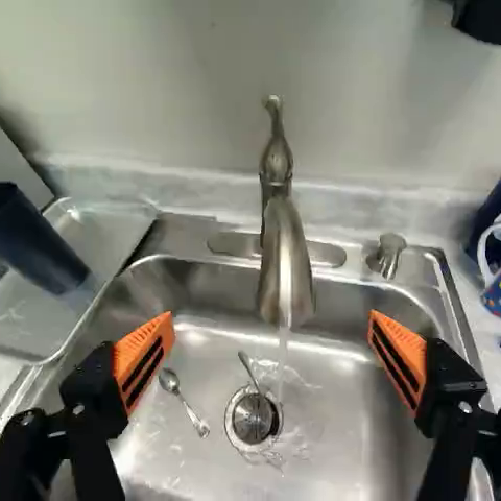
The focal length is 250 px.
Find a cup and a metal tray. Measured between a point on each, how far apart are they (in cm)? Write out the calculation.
Cup: pixel (23, 240), depth ≈ 32.3 cm
Metal tray: pixel (15, 314), depth ≈ 38.7 cm
Gap across the image ≈ 13.6 cm
Depth gap = 38.7 - 32.3 = 6.4 cm
Straight-line distance = √(gap across the image² + depth gap²) = √(13.6² + 6.4²) = 15.0 cm
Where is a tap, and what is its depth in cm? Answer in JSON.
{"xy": [283, 262], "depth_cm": 20.7}
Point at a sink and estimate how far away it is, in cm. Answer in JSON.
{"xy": [364, 419], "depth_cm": 48.2}
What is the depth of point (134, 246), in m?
0.46
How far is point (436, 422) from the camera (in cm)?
10.9
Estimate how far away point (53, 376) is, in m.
0.35
